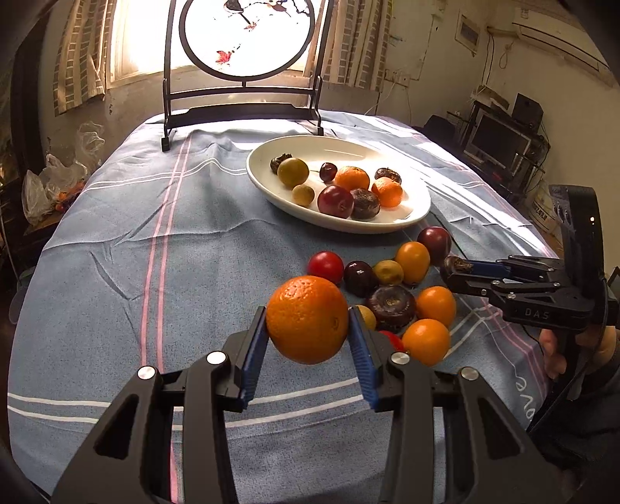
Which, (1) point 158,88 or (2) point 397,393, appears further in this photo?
(1) point 158,88

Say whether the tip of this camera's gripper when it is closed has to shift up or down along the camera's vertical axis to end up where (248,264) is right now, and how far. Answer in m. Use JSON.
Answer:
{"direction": "up", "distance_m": 0.026}

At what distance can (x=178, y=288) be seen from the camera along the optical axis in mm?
179

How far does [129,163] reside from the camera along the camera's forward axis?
309 millimetres

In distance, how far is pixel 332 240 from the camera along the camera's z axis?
0.809 ft

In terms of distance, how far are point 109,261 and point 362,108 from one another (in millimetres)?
1382

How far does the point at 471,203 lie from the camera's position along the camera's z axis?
15.83 inches

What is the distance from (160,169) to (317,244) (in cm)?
28.4

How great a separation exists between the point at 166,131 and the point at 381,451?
569mm

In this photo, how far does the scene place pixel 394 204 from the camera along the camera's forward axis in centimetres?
29.4

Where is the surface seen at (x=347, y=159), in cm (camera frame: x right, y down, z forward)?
(7.0, -16.6, 39.2)

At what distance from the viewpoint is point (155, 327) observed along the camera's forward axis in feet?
0.49

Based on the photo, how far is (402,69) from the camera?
1049 millimetres

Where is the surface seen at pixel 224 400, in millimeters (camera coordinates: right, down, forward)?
(-26, 45, 61)

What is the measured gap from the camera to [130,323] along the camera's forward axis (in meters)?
0.14

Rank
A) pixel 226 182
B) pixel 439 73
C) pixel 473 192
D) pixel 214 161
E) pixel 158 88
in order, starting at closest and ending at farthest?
pixel 226 182, pixel 214 161, pixel 473 192, pixel 158 88, pixel 439 73

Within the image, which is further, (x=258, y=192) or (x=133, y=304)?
(x=258, y=192)

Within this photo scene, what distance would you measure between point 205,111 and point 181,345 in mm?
491

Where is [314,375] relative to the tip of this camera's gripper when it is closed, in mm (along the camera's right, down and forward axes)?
(5, 47, 18)

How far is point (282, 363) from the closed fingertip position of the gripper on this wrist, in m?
0.05

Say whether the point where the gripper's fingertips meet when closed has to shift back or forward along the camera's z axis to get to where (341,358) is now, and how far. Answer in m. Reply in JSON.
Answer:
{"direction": "forward", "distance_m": 0.029}

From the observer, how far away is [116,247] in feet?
0.63

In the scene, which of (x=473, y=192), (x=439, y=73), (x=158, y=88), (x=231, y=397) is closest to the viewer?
(x=231, y=397)

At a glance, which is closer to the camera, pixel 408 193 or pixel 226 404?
pixel 226 404

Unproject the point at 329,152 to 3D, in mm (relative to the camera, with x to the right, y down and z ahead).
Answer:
(39, -180, 392)

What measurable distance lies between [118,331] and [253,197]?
21.3cm

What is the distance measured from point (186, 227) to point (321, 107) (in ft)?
3.85
